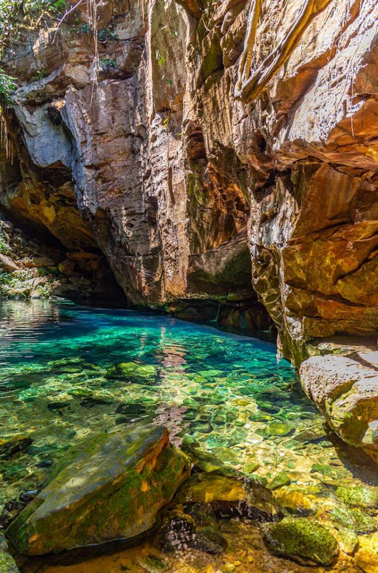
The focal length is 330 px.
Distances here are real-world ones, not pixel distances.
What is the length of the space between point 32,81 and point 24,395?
583 inches

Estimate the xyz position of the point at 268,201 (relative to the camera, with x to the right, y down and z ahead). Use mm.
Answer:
(1162, -1240, 4816)

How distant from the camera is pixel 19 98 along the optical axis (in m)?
14.2

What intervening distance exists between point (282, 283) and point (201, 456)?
8.86 feet

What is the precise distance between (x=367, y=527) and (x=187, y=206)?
8.45 m

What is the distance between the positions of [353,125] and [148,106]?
10.1 m

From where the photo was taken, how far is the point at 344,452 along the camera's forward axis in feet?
9.53

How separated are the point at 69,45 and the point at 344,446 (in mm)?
15781

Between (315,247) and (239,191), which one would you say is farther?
(239,191)

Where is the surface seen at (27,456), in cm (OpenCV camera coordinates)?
(-140, 147, 285)

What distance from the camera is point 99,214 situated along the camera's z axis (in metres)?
13.5

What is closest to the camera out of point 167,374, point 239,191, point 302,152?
point 302,152

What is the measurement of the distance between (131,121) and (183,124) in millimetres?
4748

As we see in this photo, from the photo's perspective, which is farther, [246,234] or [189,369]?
[246,234]

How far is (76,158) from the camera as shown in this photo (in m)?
13.6

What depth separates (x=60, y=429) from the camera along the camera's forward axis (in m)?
3.37

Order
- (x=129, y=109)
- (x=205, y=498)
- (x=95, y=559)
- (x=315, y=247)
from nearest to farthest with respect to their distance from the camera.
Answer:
(x=95, y=559) → (x=205, y=498) → (x=315, y=247) → (x=129, y=109)

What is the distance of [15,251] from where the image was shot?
20.5m

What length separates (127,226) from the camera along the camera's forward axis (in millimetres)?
12586

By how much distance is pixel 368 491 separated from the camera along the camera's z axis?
2381mm

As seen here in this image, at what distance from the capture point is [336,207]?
3645 mm

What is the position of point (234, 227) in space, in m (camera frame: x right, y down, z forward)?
(1.28, -1.64, 9.17)
